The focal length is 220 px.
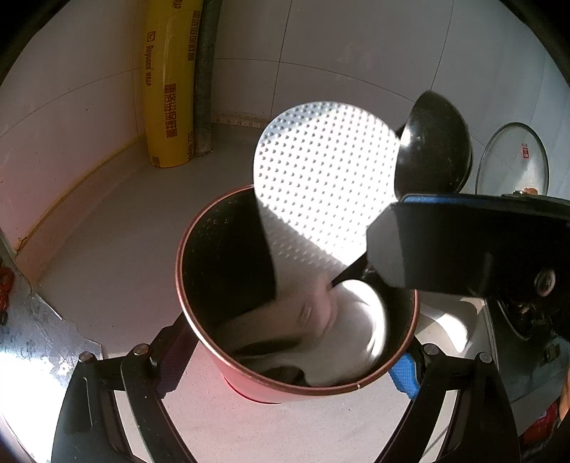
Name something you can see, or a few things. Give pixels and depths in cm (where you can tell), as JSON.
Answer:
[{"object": "grey pipe", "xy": [205, 78]}, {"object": "white dotted rice paddle", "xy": [321, 178], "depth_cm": 9.3}, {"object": "white spoon", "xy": [360, 321]}, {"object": "grey table", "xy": [118, 256]}, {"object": "glass lid", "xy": [513, 160]}, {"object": "black ladle", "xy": [433, 150]}]

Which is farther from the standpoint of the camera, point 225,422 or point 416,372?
point 225,422

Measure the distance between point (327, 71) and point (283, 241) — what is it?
16.48 inches

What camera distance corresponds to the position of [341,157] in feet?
0.288

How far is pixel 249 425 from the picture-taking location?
0.133 meters

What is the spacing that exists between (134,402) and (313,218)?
0.103m

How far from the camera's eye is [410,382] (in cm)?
6.7

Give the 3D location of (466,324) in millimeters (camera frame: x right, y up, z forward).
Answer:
(249, -117, 226)

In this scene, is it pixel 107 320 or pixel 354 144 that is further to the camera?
pixel 107 320

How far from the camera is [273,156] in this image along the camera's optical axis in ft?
0.307

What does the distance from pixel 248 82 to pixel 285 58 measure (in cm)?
9.6

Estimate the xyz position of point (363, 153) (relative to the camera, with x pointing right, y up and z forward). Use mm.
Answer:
(30, 38, 85)

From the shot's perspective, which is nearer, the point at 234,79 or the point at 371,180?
the point at 371,180

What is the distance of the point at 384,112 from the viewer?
378mm

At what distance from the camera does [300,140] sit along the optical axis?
0.290ft

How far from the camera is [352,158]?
3.43 inches

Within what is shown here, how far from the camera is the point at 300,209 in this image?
0.099 meters

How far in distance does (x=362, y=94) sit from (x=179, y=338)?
1.581 ft
